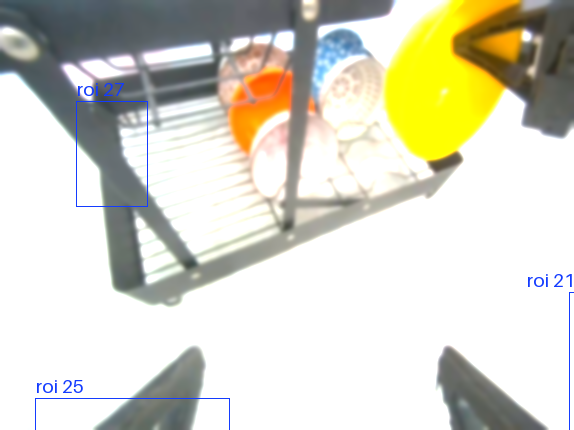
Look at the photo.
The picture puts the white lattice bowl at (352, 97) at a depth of 16 inches.
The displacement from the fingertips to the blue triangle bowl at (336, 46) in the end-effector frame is 1 inch to the right, 6 inches up and 14 inches forward.
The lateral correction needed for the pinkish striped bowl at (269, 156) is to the left.
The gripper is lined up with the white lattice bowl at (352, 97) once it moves 2 inches to the right and 3 inches up.
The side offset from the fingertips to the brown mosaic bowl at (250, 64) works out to 3 inches to the left.
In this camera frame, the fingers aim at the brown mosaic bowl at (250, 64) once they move up.
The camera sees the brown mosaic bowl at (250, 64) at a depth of 12 inches.
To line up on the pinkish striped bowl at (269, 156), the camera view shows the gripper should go up.
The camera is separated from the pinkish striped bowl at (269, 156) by 12 inches.
